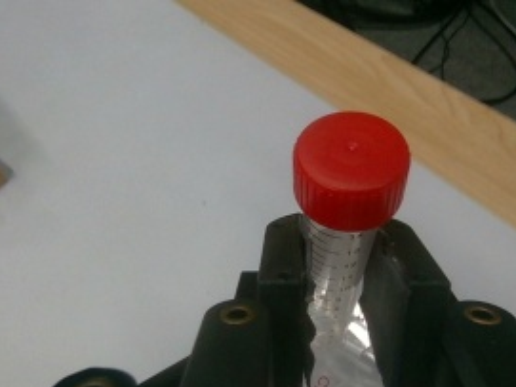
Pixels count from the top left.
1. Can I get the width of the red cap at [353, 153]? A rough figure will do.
Approximately 2 cm.
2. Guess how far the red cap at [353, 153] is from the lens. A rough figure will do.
About 7 cm from the camera.
